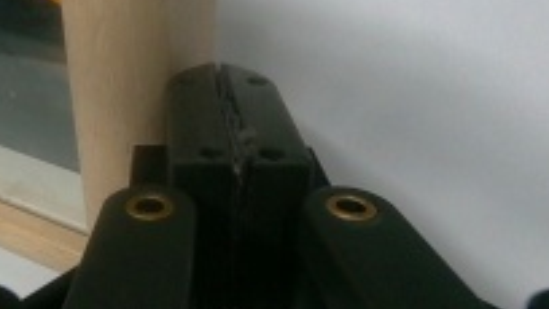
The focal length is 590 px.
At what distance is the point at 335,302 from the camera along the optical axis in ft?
0.225

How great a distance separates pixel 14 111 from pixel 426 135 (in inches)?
4.14

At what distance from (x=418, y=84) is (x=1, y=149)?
112 mm

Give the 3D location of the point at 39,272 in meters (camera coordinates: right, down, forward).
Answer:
(-0.058, 0.030, 0.140)

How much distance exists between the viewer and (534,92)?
6.68 inches

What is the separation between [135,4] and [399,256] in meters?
0.048

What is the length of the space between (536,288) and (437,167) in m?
0.034

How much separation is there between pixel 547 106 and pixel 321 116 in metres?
0.058

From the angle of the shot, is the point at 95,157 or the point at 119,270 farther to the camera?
the point at 95,157

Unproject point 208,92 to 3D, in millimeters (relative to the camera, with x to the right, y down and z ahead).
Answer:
(-11, -10, 94)

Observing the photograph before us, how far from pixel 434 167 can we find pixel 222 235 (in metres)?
0.092

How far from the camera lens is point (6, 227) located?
13.2 centimetres

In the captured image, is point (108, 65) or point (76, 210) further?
point (76, 210)

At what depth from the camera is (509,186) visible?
0.159 meters

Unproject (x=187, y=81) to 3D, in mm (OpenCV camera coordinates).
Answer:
(-15, -12, 96)

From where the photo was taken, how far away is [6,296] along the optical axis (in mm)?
59

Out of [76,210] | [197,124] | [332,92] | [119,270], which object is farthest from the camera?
[332,92]

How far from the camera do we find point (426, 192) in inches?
6.22

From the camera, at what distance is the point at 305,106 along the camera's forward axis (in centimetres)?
16.8

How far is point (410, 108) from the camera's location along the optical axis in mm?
167

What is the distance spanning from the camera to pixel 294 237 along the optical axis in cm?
8.3

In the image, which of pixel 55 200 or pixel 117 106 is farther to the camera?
pixel 55 200

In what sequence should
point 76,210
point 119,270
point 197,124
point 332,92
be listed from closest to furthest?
point 119,270, point 197,124, point 76,210, point 332,92
